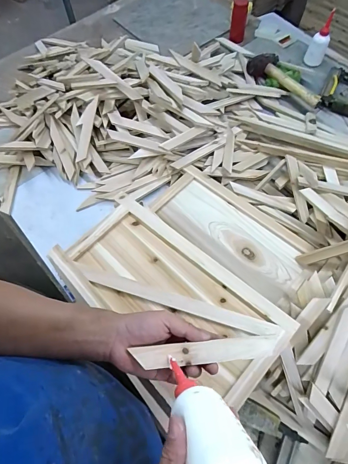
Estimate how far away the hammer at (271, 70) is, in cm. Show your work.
Edge pixels: (246, 63), (321, 100)
Actual span parallel to the image plane ~ 27.4 cm
Apparent span = sqrt((321 - 246)**2 + (100 - 63)**2) = 84 px
Focal length ~ 300 px
Depth = focal length * actual span / apparent span = 300 * 27.4 / 84 = 97.9 cm
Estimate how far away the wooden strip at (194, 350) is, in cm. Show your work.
Edge pixels: (134, 358), (276, 344)
Actual span parallel to the image plane ~ 18.6 cm
Apparent span = sqrt((276 - 134)**2 + (358 - 344)**2) = 143 px
Depth = focal length * actual span / apparent span = 300 * 18.6 / 143 = 39.0 cm
